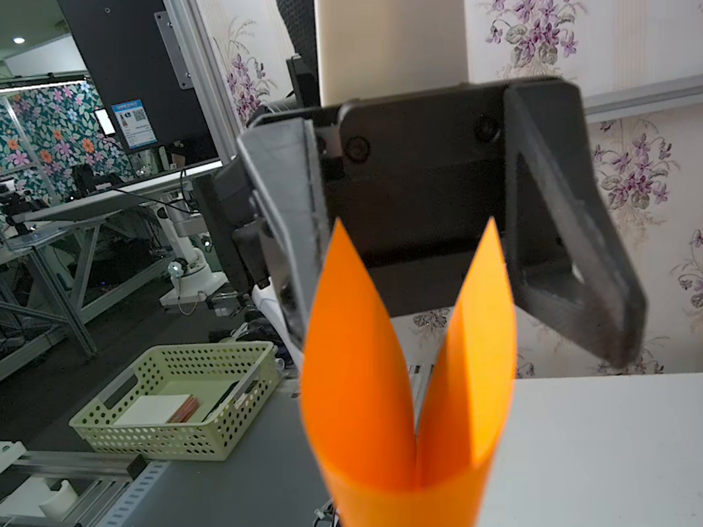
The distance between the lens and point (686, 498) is 45 cm.
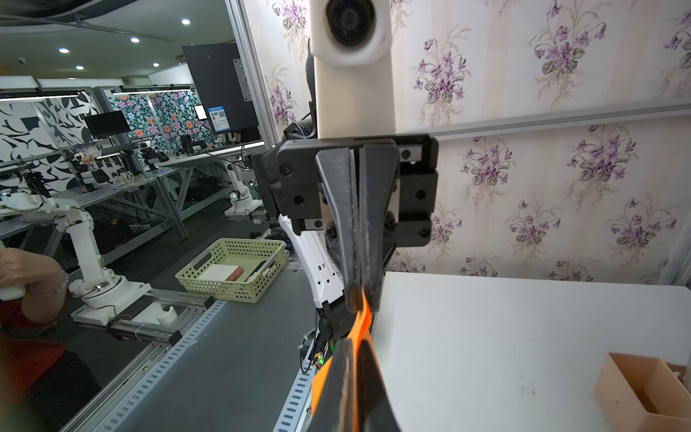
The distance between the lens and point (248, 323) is 67 cm.
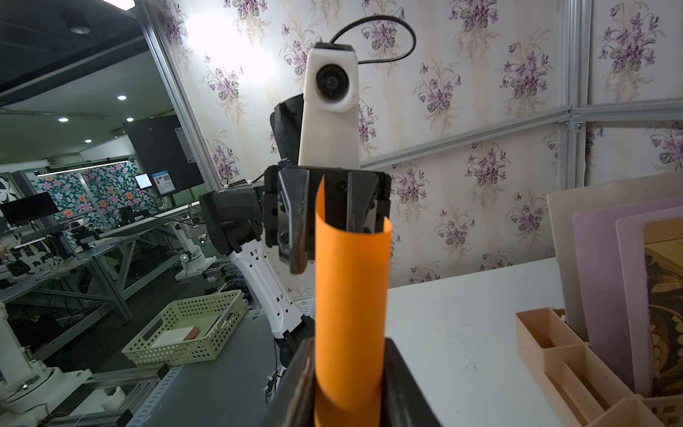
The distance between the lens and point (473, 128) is 69 cm.
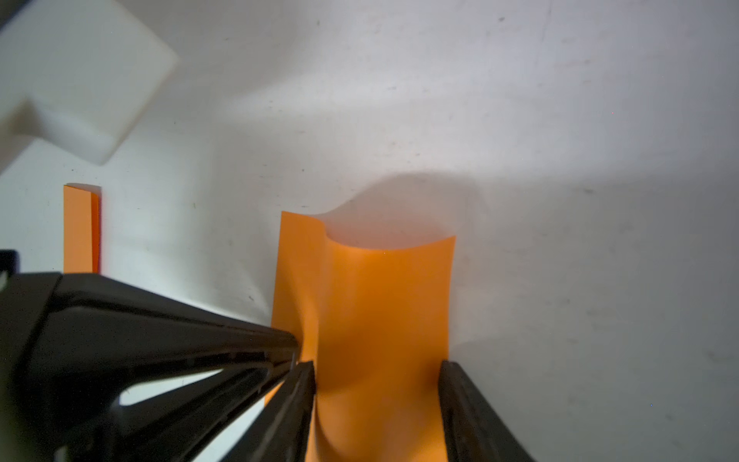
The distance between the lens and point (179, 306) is 8 cm.
